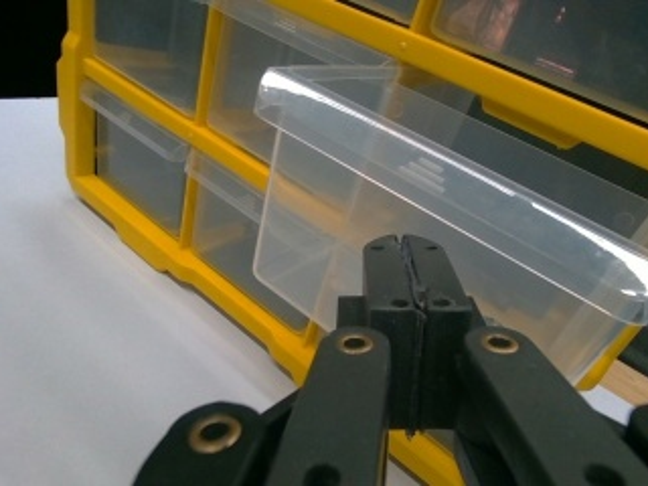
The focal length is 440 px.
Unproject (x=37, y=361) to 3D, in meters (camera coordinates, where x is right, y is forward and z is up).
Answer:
(-0.157, 0.254, -0.065)

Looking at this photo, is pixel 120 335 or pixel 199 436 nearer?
pixel 199 436

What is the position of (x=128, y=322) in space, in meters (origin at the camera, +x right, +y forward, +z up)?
(-0.124, 0.292, -0.051)

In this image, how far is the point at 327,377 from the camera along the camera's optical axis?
0.065 metres

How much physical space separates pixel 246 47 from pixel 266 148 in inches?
2.15

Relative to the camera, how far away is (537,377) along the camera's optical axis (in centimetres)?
6.2

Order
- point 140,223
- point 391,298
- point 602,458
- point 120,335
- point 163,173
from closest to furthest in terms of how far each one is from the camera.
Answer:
point 602,458 < point 391,298 < point 120,335 < point 163,173 < point 140,223

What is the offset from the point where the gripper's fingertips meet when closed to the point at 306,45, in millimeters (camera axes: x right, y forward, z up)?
(-26, 96, 101)

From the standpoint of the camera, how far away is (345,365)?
68 millimetres

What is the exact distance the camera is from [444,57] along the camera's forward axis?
175 mm

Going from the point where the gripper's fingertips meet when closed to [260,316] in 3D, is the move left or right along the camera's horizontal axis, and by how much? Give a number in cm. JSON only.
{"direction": "left", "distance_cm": 5.9}

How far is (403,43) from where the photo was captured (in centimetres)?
18.4

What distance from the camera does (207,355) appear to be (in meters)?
0.285

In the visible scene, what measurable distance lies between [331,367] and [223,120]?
0.750 ft

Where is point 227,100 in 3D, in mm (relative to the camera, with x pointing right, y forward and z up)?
(-55, 262, 83)

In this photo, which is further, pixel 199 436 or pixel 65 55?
pixel 65 55

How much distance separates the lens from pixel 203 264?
1.051ft

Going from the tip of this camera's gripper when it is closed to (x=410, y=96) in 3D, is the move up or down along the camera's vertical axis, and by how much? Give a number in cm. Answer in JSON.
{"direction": "up", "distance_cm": 7.4}

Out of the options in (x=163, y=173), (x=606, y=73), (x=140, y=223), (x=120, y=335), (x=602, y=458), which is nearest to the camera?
(x=602, y=458)

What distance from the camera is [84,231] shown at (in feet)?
1.165

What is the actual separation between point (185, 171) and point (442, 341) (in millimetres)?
245

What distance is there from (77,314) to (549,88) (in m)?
0.291

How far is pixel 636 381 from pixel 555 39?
38.9cm

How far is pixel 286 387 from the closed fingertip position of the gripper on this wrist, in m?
0.191

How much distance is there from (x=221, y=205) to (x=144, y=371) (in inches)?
4.31

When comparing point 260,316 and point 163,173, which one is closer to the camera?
point 260,316

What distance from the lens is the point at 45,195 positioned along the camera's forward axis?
1.248 ft
